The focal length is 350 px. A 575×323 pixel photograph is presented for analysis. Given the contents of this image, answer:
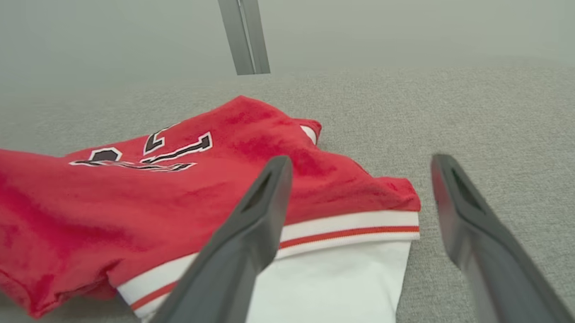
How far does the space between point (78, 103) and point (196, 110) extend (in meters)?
0.17

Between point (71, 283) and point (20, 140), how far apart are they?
274mm

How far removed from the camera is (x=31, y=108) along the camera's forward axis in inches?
18.52

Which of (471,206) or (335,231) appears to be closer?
(471,206)

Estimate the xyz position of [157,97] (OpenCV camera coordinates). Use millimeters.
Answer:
(-154, -78, 445)

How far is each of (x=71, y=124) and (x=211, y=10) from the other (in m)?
0.43

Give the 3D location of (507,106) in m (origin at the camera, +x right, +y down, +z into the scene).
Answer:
(0.228, -0.057, 0.330)

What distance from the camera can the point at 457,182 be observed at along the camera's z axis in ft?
0.29

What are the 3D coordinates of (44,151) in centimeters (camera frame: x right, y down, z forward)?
(-22.7, -1.0, 36.8)

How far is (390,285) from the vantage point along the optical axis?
19.3 centimetres

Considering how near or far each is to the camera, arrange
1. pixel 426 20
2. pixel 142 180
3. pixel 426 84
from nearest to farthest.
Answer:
pixel 142 180 → pixel 426 84 → pixel 426 20

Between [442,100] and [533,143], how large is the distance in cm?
10.3

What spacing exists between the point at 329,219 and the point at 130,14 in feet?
2.43

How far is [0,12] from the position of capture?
30.93 inches

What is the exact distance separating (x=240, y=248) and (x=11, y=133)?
442 millimetres

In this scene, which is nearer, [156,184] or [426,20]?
[156,184]

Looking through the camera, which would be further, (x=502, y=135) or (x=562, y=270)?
(x=502, y=135)

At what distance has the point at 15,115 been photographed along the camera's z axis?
45.8 cm

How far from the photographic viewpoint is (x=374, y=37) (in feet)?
2.37

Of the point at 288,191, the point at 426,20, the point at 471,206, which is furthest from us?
the point at 426,20

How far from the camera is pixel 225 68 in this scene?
806mm

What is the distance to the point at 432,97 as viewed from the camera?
36.5 centimetres

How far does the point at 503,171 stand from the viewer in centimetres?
25.6
